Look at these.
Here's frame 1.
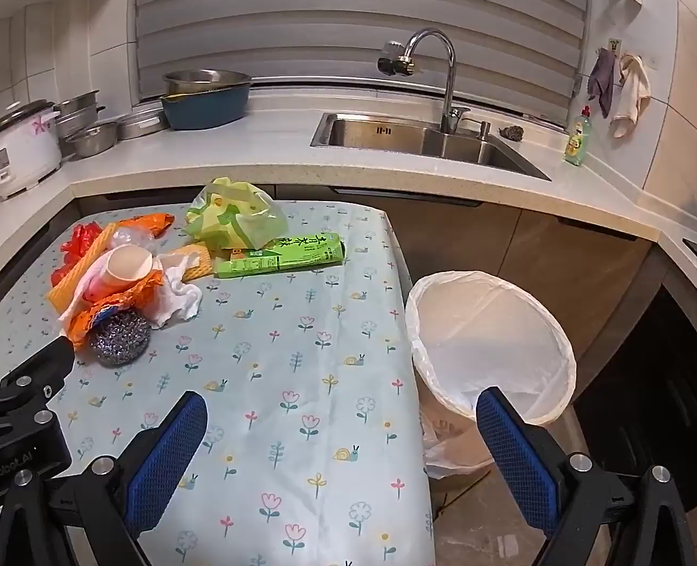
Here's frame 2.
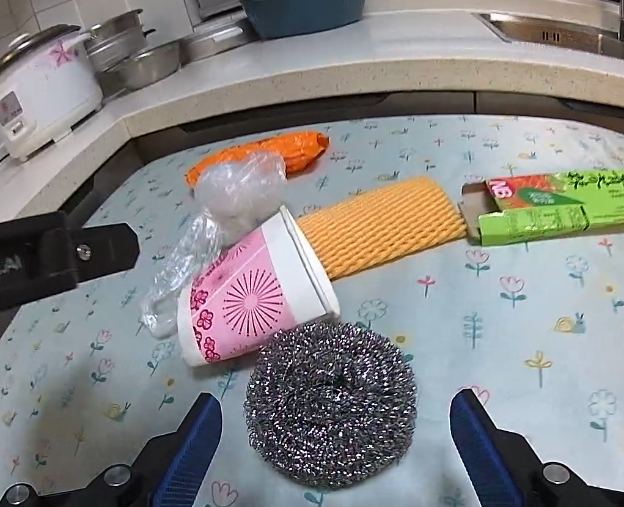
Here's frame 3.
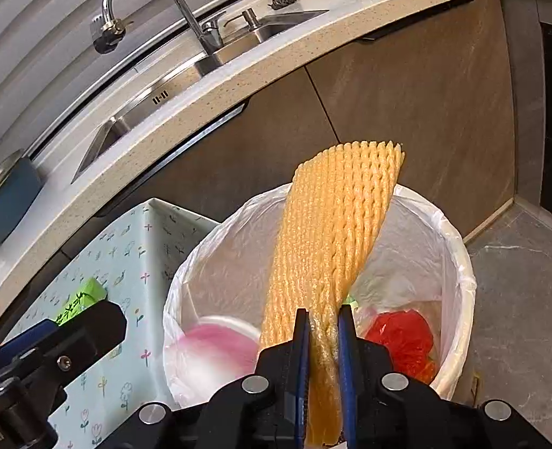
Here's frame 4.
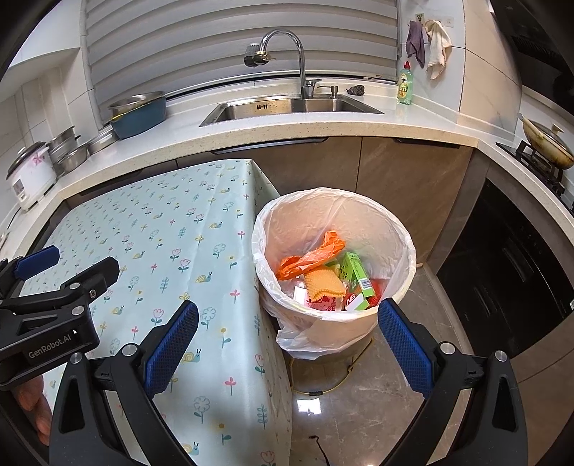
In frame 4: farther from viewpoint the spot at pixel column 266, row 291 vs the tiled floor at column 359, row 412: The tiled floor at column 359, row 412.
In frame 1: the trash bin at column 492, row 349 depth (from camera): 51.7cm.
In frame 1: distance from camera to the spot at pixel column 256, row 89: 99.7cm.
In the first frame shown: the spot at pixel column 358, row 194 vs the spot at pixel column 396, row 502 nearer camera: The spot at pixel column 396, row 502.
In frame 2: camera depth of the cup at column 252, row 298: 18.7cm.
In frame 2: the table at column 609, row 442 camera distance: 11.6cm.
